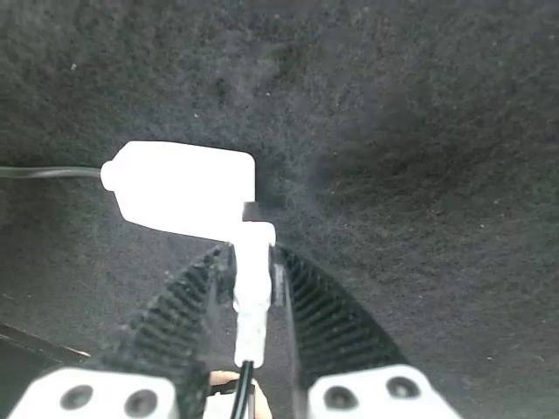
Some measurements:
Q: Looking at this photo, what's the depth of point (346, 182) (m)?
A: about 0.144 m
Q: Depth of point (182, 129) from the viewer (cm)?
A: about 13.8 cm
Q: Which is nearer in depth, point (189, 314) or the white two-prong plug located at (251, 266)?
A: point (189, 314)
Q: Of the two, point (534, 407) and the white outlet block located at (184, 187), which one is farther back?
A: point (534, 407)
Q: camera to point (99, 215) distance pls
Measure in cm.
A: about 17.2 cm
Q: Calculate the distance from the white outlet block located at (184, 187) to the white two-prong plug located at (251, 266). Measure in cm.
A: about 3.7 cm
